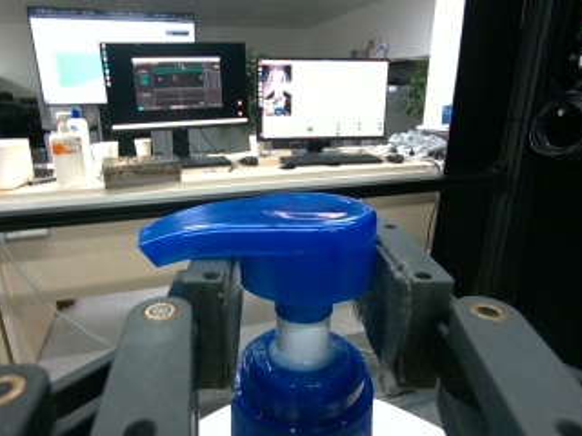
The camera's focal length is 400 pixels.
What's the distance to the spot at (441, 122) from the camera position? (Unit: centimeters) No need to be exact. 235
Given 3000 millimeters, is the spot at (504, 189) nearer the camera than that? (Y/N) Y
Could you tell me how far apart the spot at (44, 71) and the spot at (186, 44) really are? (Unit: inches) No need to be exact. 101
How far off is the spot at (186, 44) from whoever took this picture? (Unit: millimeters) 1603
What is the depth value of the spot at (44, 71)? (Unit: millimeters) 3363
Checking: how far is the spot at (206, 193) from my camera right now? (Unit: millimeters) 988
